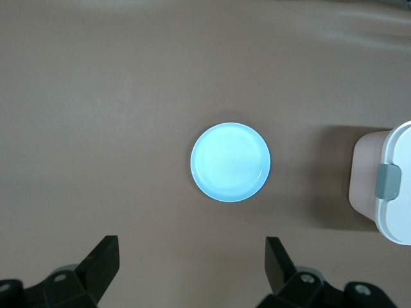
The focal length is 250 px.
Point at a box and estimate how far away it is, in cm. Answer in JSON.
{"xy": [385, 192], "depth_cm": 45.3}
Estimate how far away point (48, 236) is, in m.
0.597
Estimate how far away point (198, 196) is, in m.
0.601
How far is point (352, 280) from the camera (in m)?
0.631
